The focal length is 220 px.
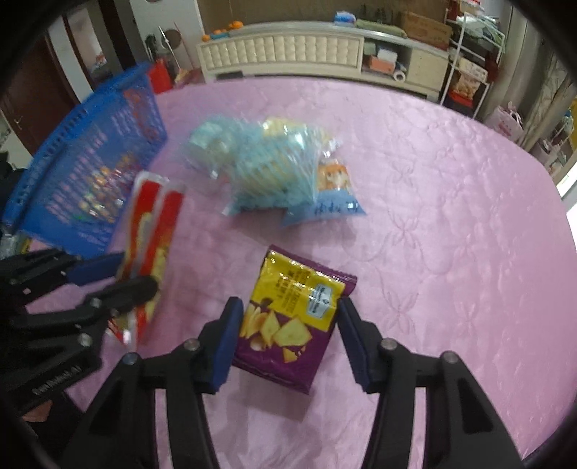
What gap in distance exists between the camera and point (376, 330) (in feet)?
0.269

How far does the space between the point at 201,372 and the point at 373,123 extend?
29.3 cm

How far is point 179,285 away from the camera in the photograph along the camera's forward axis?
165 millimetres

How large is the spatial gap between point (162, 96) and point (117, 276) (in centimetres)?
42.8

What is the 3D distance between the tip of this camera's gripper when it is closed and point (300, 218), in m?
0.067

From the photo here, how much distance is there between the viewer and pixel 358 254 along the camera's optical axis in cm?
16.2

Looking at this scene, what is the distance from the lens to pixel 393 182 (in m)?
0.189

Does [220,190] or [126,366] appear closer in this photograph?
[126,366]

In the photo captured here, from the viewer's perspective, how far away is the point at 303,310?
103 millimetres

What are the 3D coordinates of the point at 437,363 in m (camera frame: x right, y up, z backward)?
(0.056, -0.045, -0.061)

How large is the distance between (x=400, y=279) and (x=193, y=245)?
17.1 centimetres

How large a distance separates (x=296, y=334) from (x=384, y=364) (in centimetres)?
4.6

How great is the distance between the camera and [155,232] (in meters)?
0.130

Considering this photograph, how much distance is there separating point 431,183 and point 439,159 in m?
0.051

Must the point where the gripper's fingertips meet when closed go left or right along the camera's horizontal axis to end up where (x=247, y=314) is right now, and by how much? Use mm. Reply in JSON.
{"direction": "left", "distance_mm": 22}

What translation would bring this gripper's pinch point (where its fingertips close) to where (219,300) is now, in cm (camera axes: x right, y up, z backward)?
(-5.5, -0.6, -2.9)

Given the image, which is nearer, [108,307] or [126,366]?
[126,366]

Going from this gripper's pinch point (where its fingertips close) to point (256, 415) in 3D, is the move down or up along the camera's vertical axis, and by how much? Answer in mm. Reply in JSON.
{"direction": "down", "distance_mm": 79}

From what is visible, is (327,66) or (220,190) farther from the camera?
(327,66)

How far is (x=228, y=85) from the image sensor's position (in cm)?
30.0

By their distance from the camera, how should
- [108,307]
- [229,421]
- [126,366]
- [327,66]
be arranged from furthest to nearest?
[327,66] > [229,421] > [108,307] > [126,366]

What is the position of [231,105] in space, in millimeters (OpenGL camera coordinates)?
(-86, 205, -267)

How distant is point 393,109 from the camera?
251 mm

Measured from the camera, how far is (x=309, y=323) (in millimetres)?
101

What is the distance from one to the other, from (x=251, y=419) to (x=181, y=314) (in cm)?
9.7

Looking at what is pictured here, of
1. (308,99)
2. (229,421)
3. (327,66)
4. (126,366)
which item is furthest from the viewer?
(327,66)

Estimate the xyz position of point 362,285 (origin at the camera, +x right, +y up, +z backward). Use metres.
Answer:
(0.052, -0.029, -0.152)
